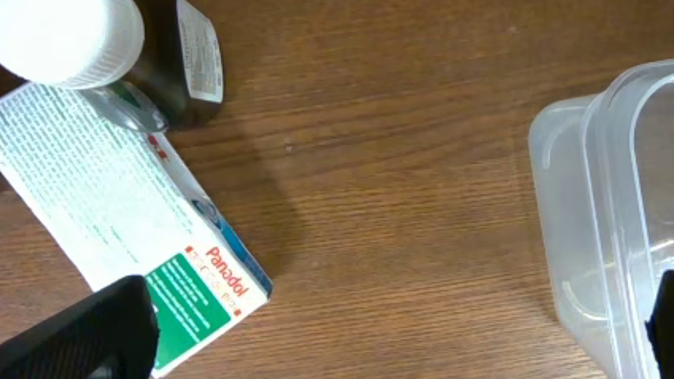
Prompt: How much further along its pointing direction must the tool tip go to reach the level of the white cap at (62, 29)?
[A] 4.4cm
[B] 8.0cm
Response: A

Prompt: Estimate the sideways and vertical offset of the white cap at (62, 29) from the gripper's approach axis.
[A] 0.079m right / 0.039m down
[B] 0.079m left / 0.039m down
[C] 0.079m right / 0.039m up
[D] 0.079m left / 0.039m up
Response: D

